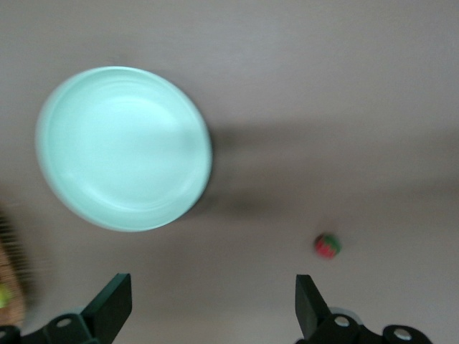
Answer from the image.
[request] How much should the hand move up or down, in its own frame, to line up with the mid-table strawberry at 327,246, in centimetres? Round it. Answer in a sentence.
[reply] The TCP, moving up or down in the end effector's frame to center on the mid-table strawberry at 327,246, needs to go 5 cm down.
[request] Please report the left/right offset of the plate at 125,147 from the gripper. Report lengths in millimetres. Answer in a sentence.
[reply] The off-center distance of the plate at 125,147 from the gripper centerline is 121 mm to the left.
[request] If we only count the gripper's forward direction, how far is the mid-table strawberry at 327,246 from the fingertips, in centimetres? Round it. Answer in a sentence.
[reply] The gripper's remaining advance to be level with the mid-table strawberry at 327,246 is 21 cm.
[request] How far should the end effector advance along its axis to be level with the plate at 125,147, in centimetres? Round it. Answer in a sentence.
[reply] Ignoring sideways offset, the plate at 125,147 is ahead of the fingertips along the gripper's axis by 19 cm.
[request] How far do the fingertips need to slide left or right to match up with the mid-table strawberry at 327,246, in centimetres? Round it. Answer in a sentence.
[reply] With respect to the gripper tips, the lateral displacement of the mid-table strawberry at 327,246 is 14 cm to the right.
